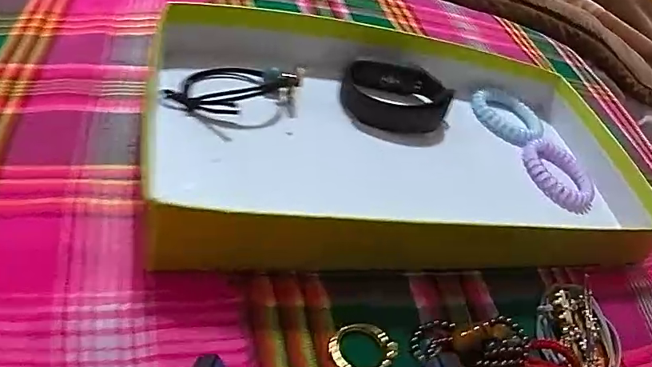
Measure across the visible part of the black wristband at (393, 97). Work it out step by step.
Physical size ≈ 6.0 cm
Edge pixels: (339, 88), (448, 107)
Size in pixels = √((448 − 339)² + (107 − 88)²) = 111 px
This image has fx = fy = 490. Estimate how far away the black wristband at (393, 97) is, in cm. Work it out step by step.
Distance from the camera = focal length × physical size / size in pixels = 490 × 6.0 / 111 = 26.5 cm
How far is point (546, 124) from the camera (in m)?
0.332
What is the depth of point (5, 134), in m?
0.181
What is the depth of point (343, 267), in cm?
18.5
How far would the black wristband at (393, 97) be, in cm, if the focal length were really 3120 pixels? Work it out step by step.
Distance from the camera = focal length × physical size / size in pixels = 3120 × 6.0 / 111 = 168.6 cm
